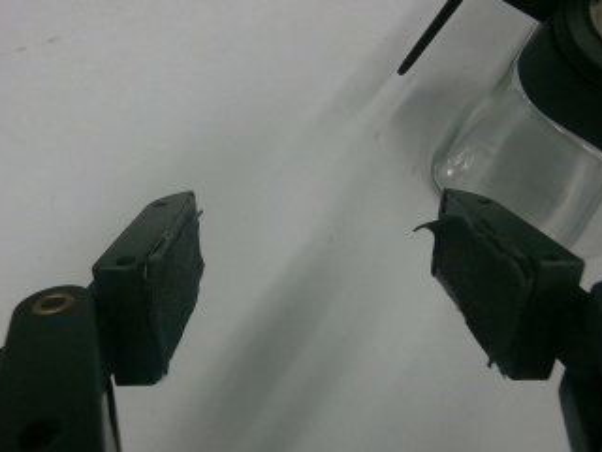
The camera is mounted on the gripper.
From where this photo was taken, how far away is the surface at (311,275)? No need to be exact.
6 inches
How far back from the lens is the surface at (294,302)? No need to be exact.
6 inches
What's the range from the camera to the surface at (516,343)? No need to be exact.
3 inches
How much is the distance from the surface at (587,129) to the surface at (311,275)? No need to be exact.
4 inches
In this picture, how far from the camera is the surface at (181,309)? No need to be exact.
3 inches
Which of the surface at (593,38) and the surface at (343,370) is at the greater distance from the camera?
the surface at (343,370)
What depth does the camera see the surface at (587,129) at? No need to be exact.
4 inches
